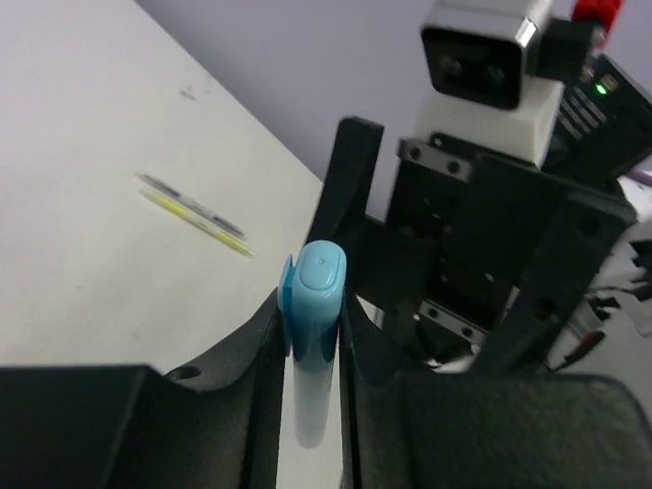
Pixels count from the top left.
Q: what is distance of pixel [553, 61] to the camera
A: 14.0 centimetres
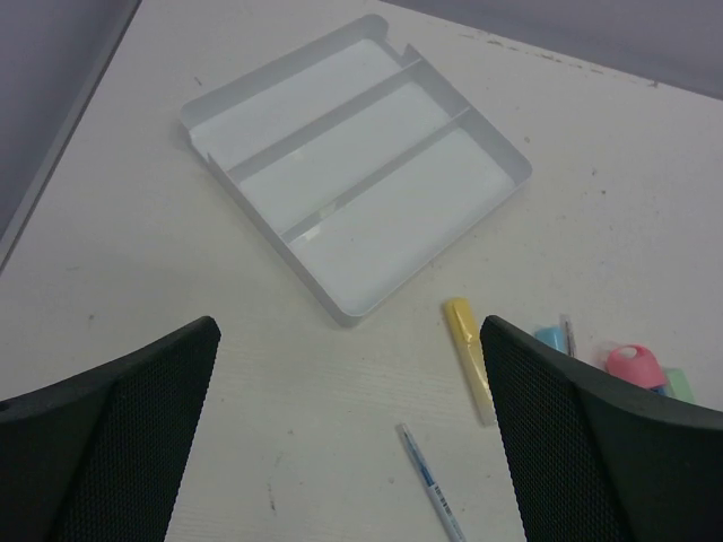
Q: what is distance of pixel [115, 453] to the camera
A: 9.0 centimetres
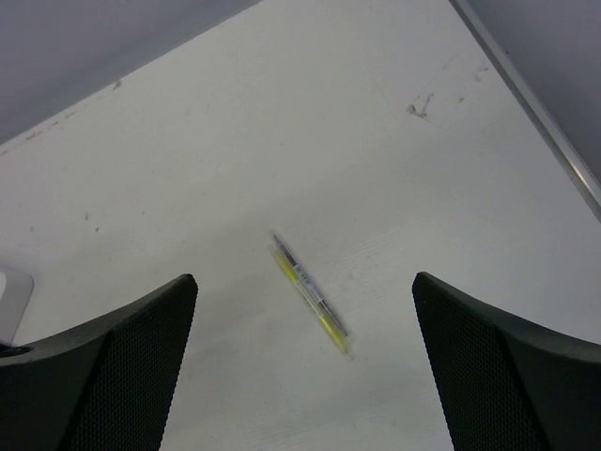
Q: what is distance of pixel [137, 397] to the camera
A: 10.1 centimetres
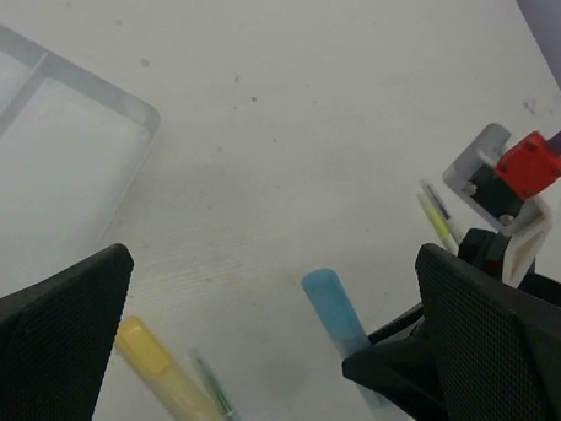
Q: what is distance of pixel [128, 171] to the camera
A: 39.8 centimetres
